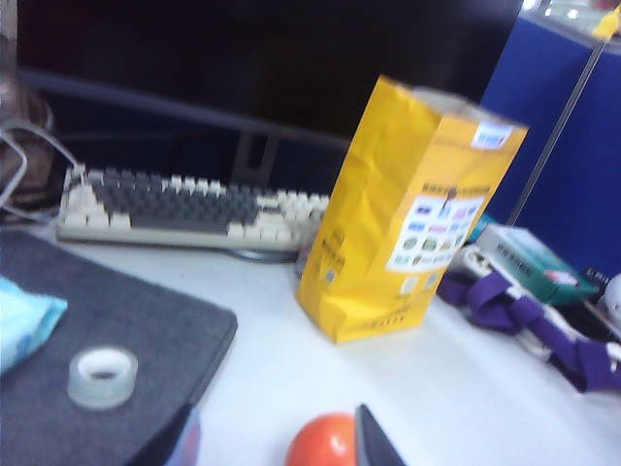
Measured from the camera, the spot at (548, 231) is 98.1cm away.
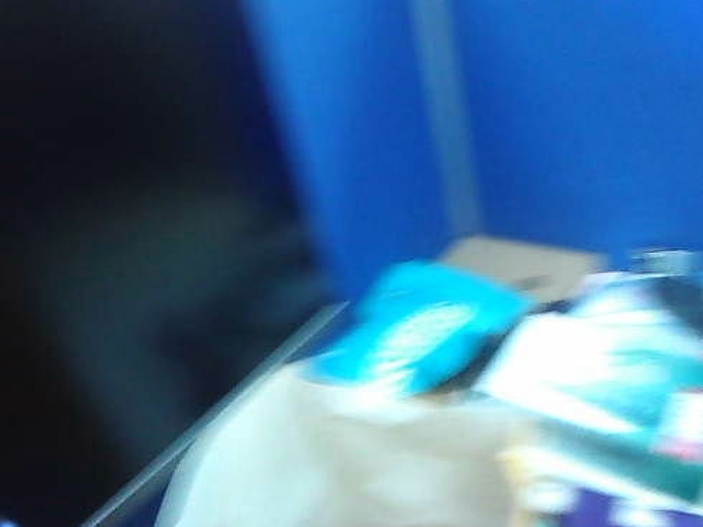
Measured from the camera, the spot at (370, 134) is 67.8cm away.
